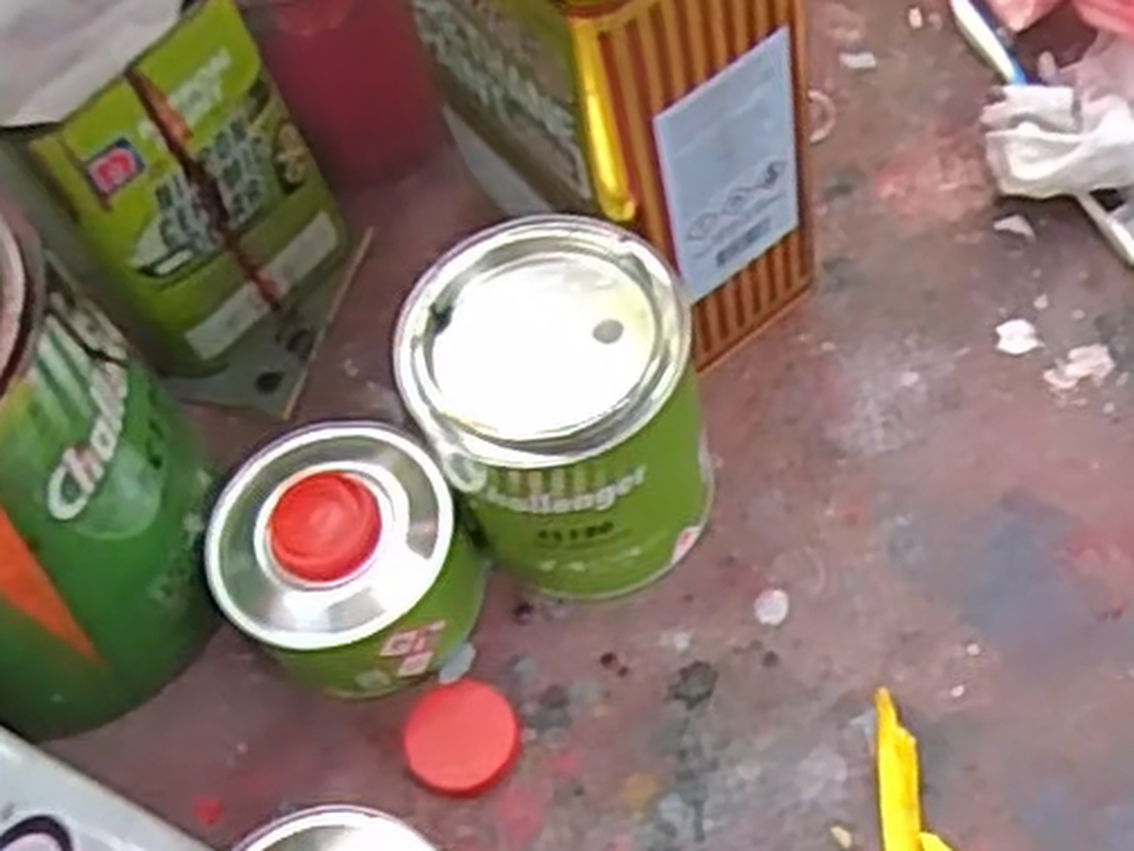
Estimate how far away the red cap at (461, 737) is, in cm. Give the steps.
Endpoints: (401, 737), (521, 737)
True span: about 4.9 cm
Span in pixels = 521 - 401 = 120 px
Focal length: about 1430 px
Depth = focal length * true span / span in pixels = 1430 * 4.9 / 120 = 58.4 cm
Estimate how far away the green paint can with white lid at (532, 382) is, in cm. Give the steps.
Endpoints: (559, 214), (559, 598)
True span: about 15.7 cm
Span in pixels = 598 - 214 = 384 px
Depth = focal length * true span / span in pixels = 1430 * 15.7 / 384 = 58.5 cm
